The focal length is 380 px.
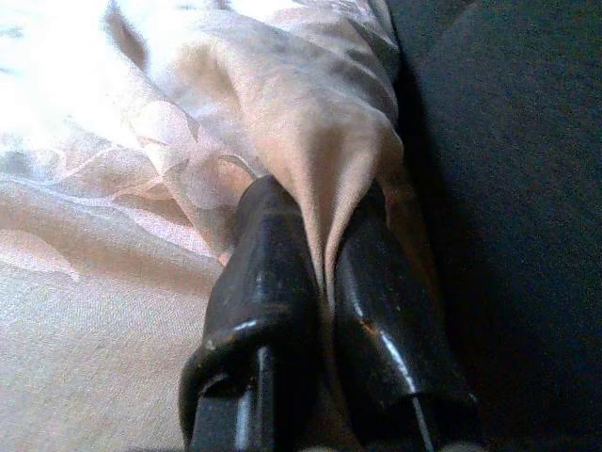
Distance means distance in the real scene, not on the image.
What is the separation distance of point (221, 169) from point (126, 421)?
59mm

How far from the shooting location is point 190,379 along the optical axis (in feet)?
0.200

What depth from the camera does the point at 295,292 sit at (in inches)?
2.28

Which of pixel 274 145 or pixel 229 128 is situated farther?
pixel 229 128

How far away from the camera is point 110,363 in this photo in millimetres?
78

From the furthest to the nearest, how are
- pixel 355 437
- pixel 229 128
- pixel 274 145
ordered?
1. pixel 229 128
2. pixel 274 145
3. pixel 355 437

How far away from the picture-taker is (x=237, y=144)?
0.100 m

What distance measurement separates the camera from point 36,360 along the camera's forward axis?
7.7 cm

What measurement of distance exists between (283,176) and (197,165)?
3.5cm

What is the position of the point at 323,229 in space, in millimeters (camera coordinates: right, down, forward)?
(4, 1, 66)

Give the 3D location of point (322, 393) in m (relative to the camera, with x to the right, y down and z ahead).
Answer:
(0.004, 0.028, 0.061)

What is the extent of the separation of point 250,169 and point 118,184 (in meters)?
0.041

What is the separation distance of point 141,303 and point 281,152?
0.049 metres

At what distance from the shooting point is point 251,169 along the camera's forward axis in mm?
94

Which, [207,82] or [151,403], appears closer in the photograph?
[151,403]

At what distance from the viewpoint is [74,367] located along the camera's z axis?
0.078 meters

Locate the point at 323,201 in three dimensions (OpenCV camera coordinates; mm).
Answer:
(4, -4, 69)

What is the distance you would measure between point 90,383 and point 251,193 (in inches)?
2.00

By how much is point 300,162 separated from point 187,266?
0.041m

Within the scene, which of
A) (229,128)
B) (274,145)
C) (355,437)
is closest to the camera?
(355,437)

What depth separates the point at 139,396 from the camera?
0.073 m

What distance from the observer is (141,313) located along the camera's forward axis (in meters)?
0.086

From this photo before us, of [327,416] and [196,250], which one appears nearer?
[327,416]
